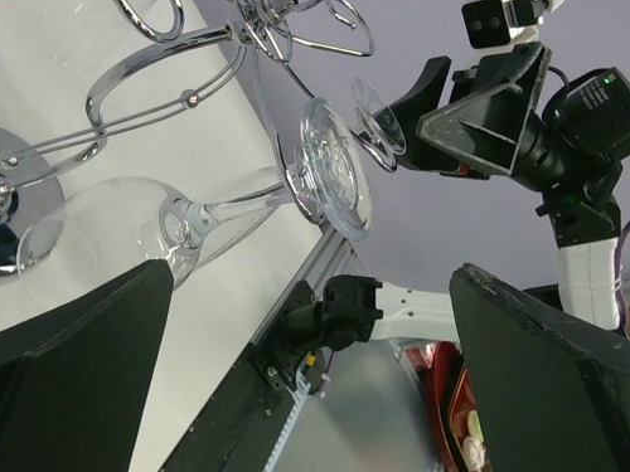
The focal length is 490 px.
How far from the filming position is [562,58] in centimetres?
72.0

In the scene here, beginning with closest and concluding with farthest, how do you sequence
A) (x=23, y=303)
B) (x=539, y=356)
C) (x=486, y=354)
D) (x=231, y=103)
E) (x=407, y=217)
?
(x=539, y=356) < (x=486, y=354) < (x=23, y=303) < (x=231, y=103) < (x=407, y=217)

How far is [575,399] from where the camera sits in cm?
8.1

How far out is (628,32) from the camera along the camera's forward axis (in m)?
0.678

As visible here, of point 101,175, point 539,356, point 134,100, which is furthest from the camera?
point 134,100

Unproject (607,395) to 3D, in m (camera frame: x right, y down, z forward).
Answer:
(0.042, 0.023, 0.072)

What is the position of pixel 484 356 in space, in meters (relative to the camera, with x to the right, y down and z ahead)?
(0.041, 0.030, 0.123)

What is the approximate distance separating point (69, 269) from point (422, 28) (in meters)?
0.618

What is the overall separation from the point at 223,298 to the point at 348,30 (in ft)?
1.590

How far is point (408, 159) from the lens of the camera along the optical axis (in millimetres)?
395

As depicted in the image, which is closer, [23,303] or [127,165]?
[23,303]

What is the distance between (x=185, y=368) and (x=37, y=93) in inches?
13.24

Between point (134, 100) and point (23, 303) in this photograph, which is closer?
point (23, 303)

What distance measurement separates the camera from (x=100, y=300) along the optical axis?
0.109 m

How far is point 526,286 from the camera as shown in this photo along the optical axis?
92.3 cm

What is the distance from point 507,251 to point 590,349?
0.868 m

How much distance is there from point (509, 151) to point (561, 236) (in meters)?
0.175

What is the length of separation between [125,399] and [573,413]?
94mm

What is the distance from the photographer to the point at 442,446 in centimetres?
101.5

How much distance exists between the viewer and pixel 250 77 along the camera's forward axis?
0.875m

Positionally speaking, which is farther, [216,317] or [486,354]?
[216,317]

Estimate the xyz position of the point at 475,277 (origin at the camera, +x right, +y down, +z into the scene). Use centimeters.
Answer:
(4.2, 1.1, 13.0)

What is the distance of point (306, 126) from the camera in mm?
227
